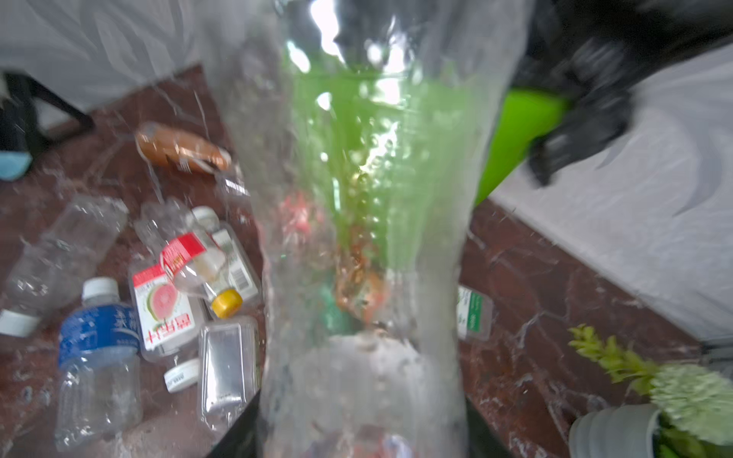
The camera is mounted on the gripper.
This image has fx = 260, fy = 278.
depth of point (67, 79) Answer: Depth: 49.4 cm.
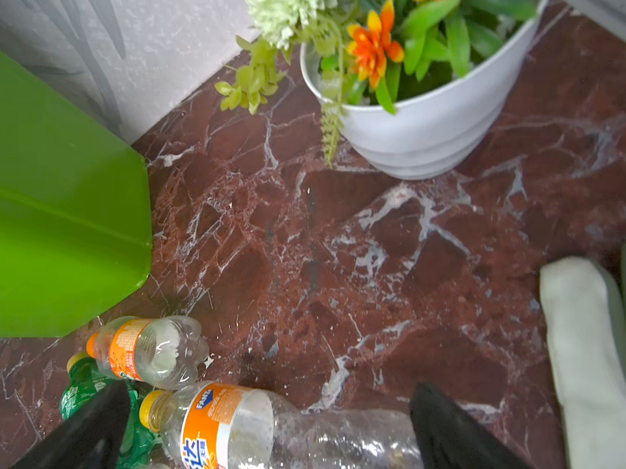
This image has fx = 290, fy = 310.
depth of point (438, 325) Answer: Depth: 22.3 cm.
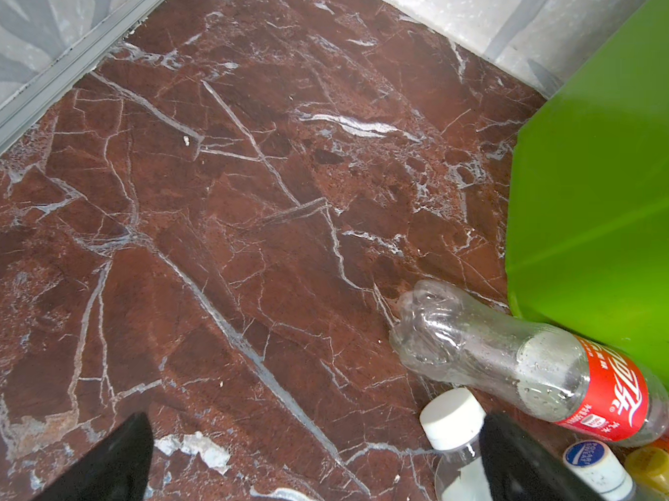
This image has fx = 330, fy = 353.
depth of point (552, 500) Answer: Depth: 7.0 cm.
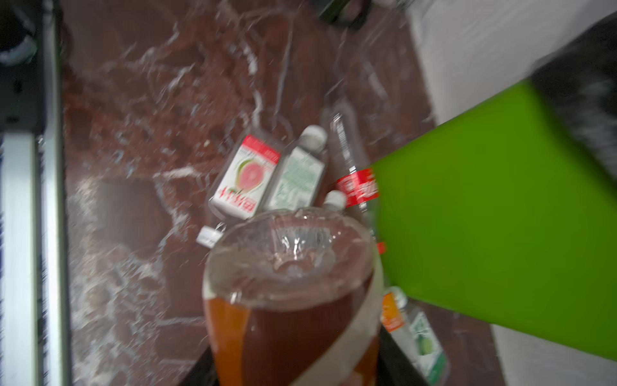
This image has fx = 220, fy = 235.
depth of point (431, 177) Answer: Depth: 29.4 cm.
